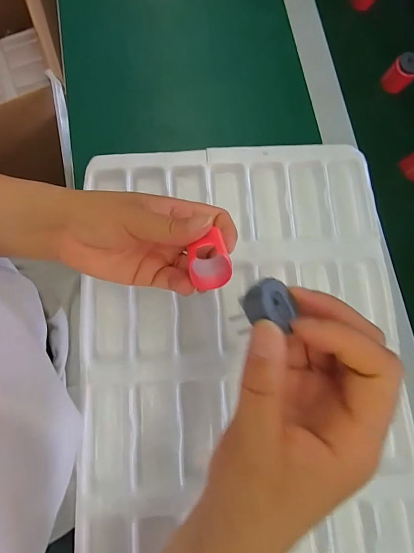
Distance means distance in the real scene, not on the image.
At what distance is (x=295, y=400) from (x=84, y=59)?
73.6 cm

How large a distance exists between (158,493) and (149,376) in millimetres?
99

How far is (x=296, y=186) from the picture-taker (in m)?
0.371

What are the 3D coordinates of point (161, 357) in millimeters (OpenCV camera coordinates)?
(-46, 75, 361)

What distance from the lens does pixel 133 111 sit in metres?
0.672

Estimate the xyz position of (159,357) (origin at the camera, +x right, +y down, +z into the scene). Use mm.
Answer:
(-48, 75, 361)

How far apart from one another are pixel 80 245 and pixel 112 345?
0.147 m

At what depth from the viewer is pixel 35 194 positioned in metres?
0.248

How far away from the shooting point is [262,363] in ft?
0.553

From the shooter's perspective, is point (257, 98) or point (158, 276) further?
point (257, 98)

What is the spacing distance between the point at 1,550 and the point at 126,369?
152mm

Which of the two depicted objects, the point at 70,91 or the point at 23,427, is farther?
the point at 70,91

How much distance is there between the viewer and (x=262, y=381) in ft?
0.549

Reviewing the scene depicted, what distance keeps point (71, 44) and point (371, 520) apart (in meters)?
0.853

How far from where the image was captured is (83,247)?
25.1cm

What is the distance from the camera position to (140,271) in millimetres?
276

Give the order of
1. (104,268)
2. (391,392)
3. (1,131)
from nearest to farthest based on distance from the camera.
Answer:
(391,392), (104,268), (1,131)

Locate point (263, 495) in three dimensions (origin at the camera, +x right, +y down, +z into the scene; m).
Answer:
(0.024, 0.092, 0.171)

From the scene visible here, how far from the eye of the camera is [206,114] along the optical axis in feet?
2.234

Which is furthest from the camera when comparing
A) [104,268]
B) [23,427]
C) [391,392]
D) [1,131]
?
[1,131]

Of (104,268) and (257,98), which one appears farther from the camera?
(257,98)

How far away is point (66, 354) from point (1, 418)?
0.439 ft

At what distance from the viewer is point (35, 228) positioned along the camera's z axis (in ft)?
0.810
